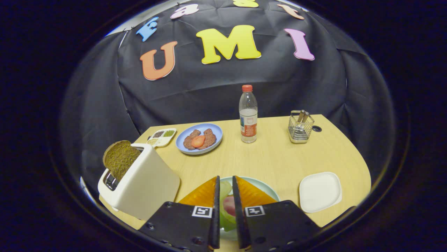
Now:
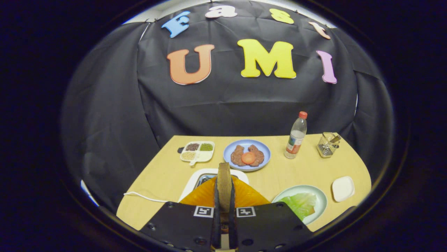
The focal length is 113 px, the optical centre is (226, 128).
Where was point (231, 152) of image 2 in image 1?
[185, 136]
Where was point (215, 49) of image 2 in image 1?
[178, 44]
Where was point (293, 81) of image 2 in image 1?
[259, 60]
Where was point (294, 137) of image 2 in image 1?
[242, 115]
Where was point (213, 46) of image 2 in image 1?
[176, 42]
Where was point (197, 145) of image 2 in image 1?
[162, 132]
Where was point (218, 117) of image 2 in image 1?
[185, 105]
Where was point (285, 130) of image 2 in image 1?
hidden
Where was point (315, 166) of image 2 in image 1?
[281, 152]
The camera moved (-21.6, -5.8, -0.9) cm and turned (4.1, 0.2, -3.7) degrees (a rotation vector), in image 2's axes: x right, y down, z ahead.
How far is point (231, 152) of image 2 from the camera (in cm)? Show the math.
In image 1: (185, 136)
Lens distortion: too large to triangulate
Estimated depth ≈ 51.5 cm
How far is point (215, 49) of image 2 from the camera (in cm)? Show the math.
In image 1: (178, 44)
Lens distortion: too large to triangulate
Estimated depth ≈ 53.4 cm
